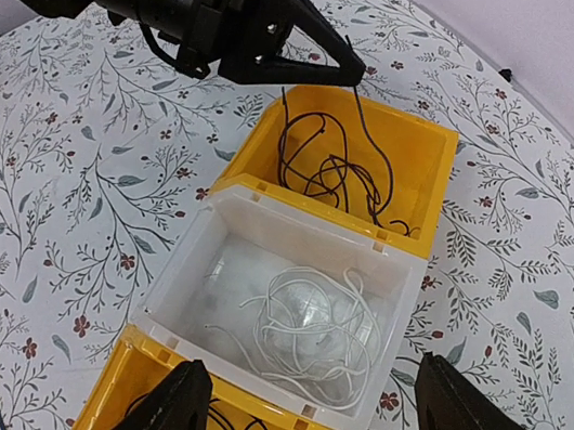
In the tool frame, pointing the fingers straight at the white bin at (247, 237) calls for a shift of 51 mm to the left and 83 mm down.
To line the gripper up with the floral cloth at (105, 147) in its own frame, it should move 223 mm to the left and 28 mm down.
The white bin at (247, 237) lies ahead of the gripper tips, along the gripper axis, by 204 mm.
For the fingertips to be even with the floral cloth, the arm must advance 293 mm.
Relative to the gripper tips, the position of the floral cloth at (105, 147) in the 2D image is higher.
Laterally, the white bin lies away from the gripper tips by 51 mm to the left.
